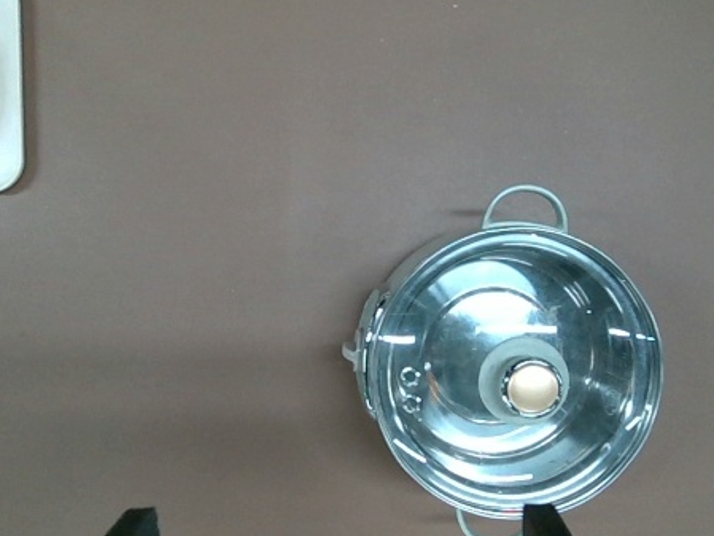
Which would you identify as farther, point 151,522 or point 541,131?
point 541,131

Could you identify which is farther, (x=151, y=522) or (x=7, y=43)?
(x=7, y=43)

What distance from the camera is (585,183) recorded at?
24.56 inches

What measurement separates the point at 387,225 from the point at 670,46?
1.122ft

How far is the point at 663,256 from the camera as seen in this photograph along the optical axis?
0.623 metres

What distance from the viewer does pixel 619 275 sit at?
19.77 inches

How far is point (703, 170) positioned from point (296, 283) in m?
0.435

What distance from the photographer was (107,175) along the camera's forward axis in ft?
2.079

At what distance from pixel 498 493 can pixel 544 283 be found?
0.642 feet

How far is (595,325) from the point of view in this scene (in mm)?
551

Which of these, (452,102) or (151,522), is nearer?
(151,522)

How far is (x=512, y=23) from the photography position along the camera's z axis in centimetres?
62.4

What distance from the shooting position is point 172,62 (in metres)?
0.631

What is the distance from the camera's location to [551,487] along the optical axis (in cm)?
51.9

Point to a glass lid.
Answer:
[512,384]

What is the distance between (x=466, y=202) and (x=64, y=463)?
1.621 feet

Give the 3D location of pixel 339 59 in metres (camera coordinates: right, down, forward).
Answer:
(-0.017, -0.209, 0.628)

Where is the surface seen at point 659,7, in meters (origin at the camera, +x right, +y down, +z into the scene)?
(0.308, -0.266, 0.620)
